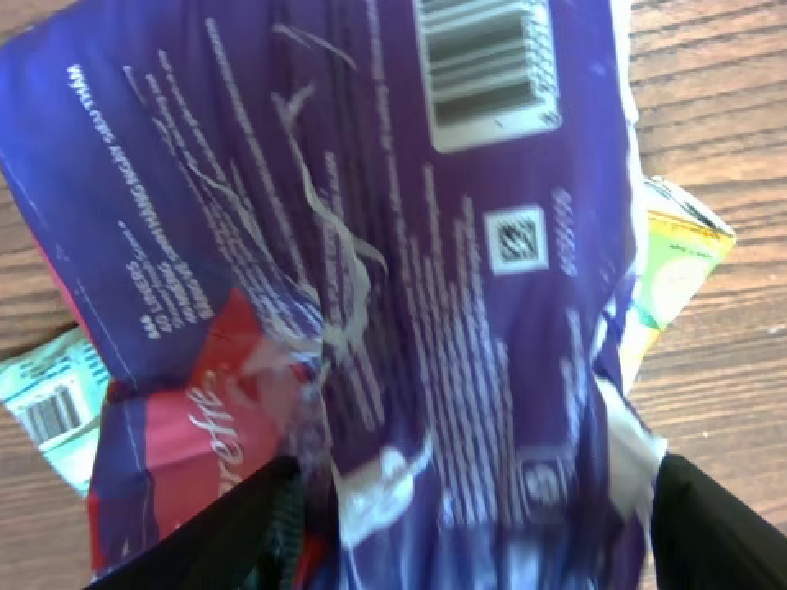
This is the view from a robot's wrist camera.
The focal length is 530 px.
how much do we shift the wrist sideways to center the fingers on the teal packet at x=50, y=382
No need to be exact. The lateral shift required before the jaws line up with the teal packet at x=50, y=382 is 5 inches left.
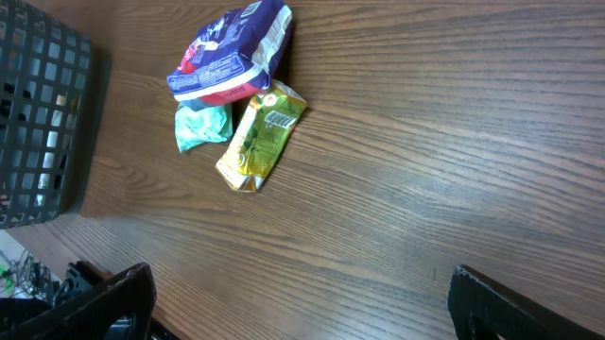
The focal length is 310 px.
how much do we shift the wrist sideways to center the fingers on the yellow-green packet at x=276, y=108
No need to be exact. The lateral shift required before the jaws line up with the yellow-green packet at x=276, y=108 is 1 inch left.
